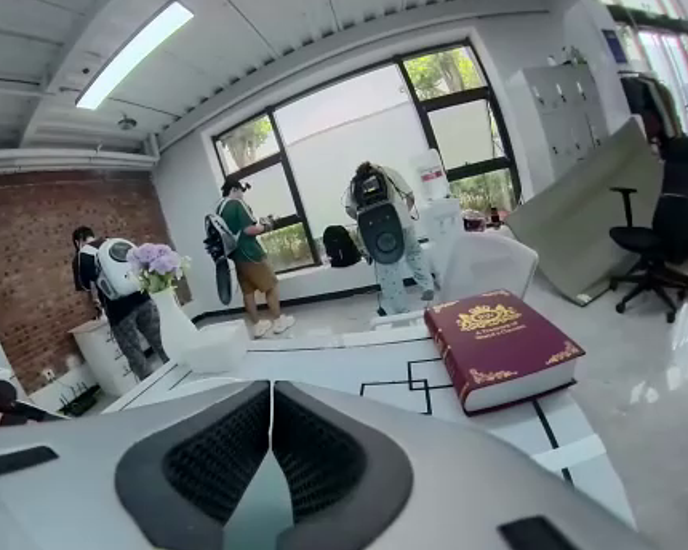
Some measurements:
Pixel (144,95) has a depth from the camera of 5.4 feet.
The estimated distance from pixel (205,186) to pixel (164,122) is 3.7 feet.
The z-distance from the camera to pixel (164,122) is 7.6 feet.
